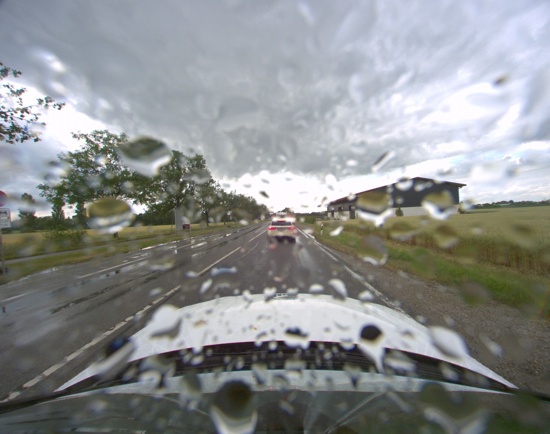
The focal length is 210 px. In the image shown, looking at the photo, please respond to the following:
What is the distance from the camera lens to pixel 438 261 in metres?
5.99

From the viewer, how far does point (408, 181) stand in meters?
53.3

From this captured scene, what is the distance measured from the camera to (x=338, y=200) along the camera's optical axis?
244ft

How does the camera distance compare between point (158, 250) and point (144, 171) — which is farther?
point (144, 171)

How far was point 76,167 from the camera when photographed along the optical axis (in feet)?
67.4

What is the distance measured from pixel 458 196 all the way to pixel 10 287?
72.0 m

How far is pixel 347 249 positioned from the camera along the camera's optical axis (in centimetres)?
881

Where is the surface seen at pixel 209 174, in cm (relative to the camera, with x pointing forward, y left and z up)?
(3409, 1147, 680)

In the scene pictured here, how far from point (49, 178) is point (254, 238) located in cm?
1874

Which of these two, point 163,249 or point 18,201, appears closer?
point 18,201

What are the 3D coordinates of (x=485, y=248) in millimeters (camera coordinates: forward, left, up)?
(7272, -7315, -1138)

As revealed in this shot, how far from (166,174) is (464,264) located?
3356 cm

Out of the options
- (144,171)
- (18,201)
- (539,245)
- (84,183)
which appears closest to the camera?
(539,245)

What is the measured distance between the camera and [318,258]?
7373 millimetres

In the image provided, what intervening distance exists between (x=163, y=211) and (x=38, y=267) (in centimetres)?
2333

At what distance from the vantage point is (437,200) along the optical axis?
174 ft

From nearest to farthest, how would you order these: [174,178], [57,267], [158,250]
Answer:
[57,267], [158,250], [174,178]

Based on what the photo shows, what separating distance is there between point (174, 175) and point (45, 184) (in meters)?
13.8

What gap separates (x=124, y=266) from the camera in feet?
24.8

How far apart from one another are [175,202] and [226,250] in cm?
2844

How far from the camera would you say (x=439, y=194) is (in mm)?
53096

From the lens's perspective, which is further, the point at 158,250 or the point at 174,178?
the point at 174,178

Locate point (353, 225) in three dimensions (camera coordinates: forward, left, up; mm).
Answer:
(20726, -7481, -999)
